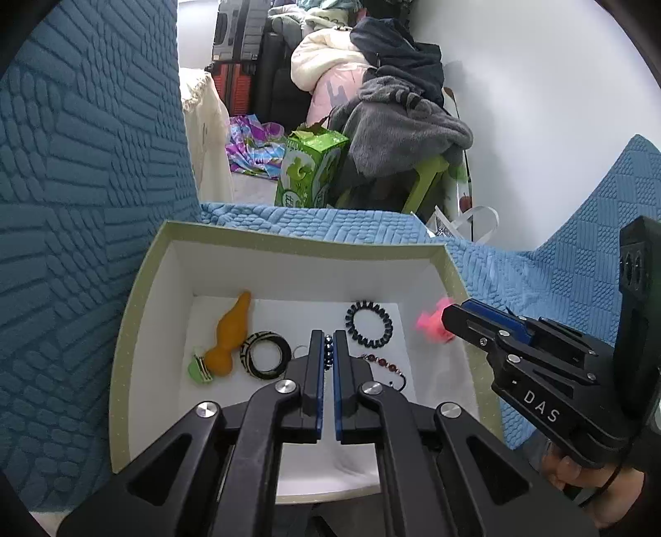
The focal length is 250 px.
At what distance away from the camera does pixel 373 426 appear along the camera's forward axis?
6.6cm

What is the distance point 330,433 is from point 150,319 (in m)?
0.176

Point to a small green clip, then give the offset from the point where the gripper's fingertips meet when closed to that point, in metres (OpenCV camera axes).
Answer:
(200, 370), offset (-0.110, 0.051, 0.061)

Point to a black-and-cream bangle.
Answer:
(267, 355)

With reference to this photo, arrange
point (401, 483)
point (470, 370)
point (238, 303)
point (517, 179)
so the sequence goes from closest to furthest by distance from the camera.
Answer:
1. point (401, 483)
2. point (470, 370)
3. point (238, 303)
4. point (517, 179)

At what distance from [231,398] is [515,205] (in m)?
0.832

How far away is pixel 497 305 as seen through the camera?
342mm

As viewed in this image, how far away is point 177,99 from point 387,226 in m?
0.332

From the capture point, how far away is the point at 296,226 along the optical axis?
0.337 metres

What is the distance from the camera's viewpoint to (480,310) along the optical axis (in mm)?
151

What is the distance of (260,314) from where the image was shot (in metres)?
0.249

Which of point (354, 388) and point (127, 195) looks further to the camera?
point (127, 195)

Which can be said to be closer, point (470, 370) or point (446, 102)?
point (470, 370)

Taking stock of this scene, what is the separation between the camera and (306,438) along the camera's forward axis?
6.6cm

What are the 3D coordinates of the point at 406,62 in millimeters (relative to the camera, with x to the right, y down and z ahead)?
(272, -719, 617)

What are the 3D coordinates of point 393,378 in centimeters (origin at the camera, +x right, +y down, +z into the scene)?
(6.8, 10.8, 23.8)

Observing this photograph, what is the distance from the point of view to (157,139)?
0.534 feet

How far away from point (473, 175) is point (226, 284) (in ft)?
2.880

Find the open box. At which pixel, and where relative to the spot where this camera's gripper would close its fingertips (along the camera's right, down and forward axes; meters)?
(136, 314), offset (-0.121, -0.008, -0.003)

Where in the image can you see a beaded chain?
[327,351]

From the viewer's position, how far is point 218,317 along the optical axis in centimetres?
23.7

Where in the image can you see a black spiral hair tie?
(369, 323)
